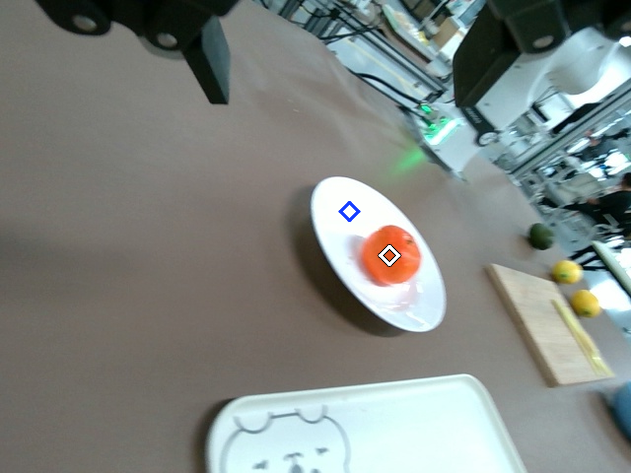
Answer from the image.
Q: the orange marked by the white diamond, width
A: 2.7 inches.
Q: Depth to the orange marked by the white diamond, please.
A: 17.5 inches.
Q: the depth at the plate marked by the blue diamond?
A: 19.9 inches.
